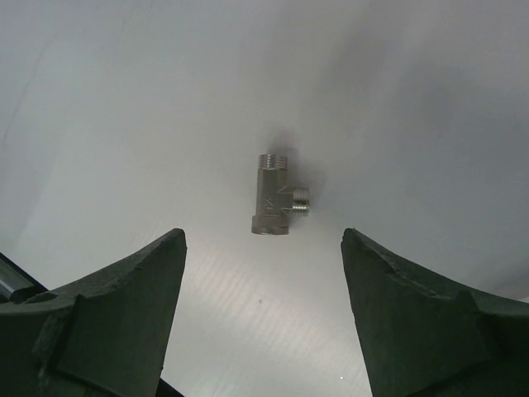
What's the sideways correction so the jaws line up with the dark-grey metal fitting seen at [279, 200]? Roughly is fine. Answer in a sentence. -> The off-center distance of the dark-grey metal fitting seen at [279, 200] from the gripper centerline is 11 mm right.
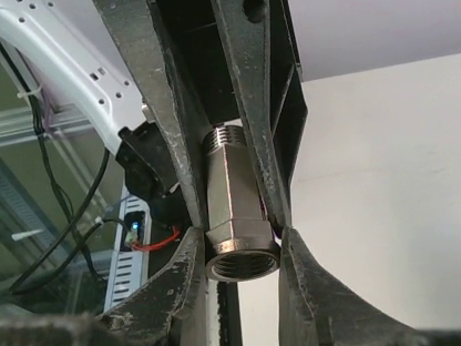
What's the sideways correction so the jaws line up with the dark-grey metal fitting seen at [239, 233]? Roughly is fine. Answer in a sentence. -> The off-center distance of the dark-grey metal fitting seen at [239, 233] from the gripper centerline is 2 mm left.
